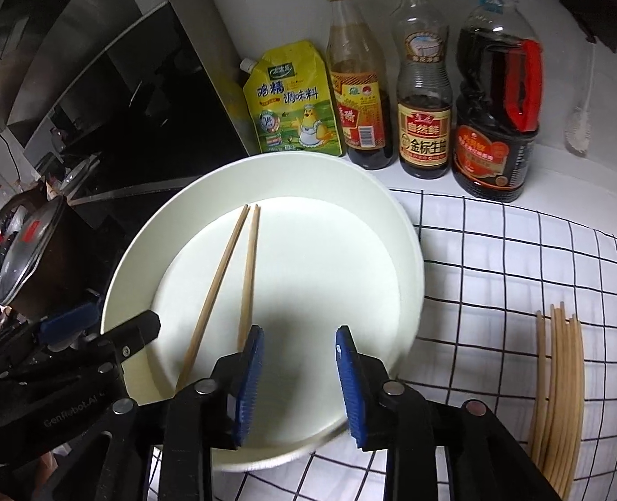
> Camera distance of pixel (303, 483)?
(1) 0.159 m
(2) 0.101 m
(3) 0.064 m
1
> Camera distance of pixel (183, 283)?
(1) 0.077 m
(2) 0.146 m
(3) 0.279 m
3
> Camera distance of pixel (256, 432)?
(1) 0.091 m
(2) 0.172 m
2
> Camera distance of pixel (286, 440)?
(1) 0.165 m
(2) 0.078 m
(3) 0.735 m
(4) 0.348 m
1
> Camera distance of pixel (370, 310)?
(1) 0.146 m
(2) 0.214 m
2
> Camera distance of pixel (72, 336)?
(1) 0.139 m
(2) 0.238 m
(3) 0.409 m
1
